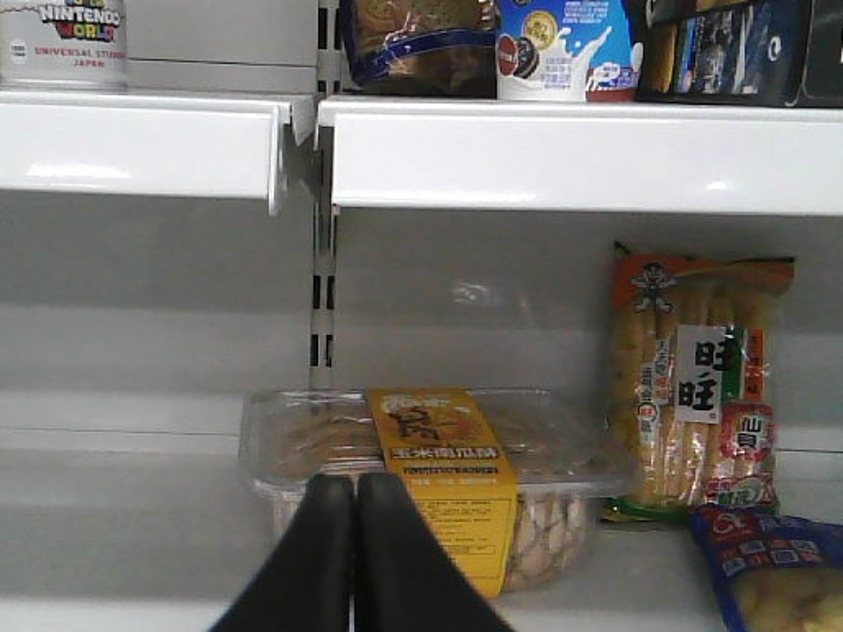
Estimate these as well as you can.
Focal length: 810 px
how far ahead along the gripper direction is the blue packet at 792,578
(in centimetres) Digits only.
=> 27.9
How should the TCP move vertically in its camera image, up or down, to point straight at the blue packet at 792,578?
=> down
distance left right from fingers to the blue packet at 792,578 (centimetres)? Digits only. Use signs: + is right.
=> 25.1
